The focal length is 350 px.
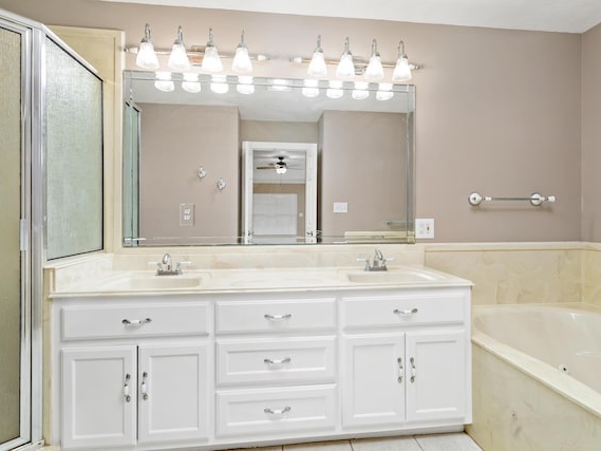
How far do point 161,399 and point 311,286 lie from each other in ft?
2.67

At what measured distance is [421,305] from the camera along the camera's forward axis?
5.53 feet

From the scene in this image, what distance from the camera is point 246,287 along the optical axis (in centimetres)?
160

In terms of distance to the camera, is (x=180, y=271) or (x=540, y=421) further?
(x=180, y=271)

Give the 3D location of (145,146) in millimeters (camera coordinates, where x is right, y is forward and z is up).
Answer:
(-896, 2055, 458)

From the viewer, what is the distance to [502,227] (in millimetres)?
2248

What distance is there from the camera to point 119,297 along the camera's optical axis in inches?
60.1

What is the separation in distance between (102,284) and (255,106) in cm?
127

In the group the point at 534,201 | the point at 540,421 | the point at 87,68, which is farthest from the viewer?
the point at 534,201

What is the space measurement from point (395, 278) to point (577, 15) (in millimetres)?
1928

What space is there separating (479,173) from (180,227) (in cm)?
188

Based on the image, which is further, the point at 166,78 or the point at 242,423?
the point at 166,78

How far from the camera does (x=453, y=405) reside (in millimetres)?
1693

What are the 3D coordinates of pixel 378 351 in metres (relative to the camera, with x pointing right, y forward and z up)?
(0.37, 1.66, -0.59)

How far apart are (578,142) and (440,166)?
0.95 metres

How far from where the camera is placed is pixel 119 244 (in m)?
2.03

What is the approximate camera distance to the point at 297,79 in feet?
7.03

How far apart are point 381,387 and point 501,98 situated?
6.25 ft

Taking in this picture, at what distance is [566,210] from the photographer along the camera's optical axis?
2.28 metres

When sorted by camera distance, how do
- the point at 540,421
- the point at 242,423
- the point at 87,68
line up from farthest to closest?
1. the point at 87,68
2. the point at 242,423
3. the point at 540,421

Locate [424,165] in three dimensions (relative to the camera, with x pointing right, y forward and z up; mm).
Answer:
(780, 2212, 379)

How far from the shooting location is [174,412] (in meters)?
1.55
